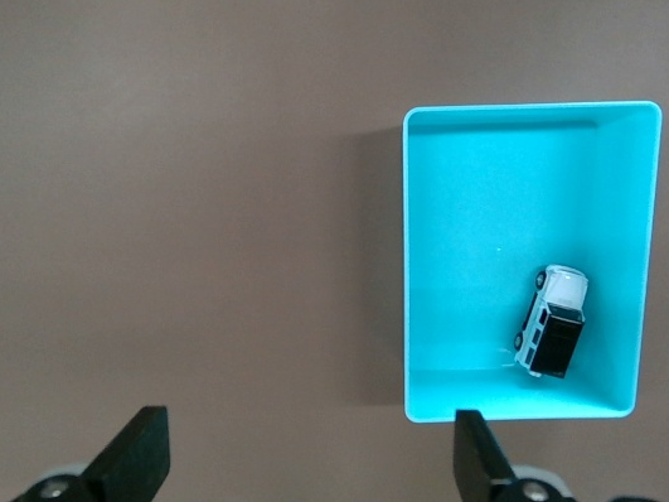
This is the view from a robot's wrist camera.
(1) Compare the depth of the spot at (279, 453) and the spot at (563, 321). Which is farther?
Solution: spot at (279, 453)
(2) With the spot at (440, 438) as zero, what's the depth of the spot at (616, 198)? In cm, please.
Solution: -10.9
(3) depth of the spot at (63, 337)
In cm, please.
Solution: 61.5
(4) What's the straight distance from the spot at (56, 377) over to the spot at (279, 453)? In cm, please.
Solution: 30.0
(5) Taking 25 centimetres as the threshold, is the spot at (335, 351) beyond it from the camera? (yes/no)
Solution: Yes.
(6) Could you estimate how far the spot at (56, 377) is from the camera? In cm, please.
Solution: 62.7
